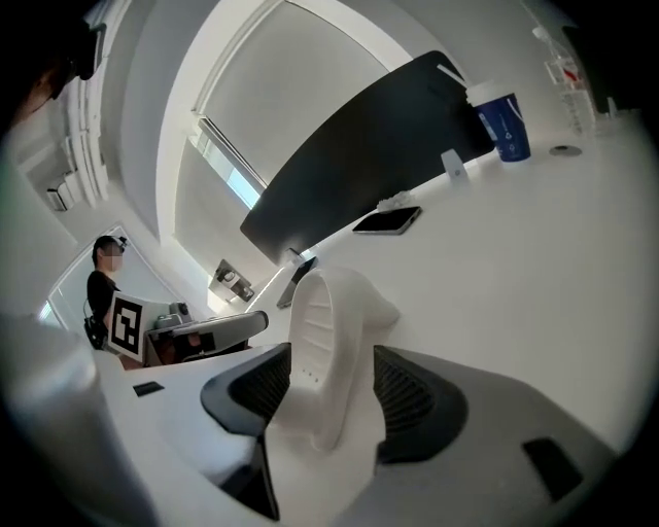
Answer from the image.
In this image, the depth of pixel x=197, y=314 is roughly 125.8 centimetres.
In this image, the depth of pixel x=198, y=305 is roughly 132.4 centimetres.
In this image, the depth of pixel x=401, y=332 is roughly 13.3 centimetres.
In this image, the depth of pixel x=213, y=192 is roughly 73.5 centimetres.
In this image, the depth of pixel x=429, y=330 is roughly 11.5 centimetres.
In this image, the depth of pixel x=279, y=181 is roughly 39.0 centimetres.
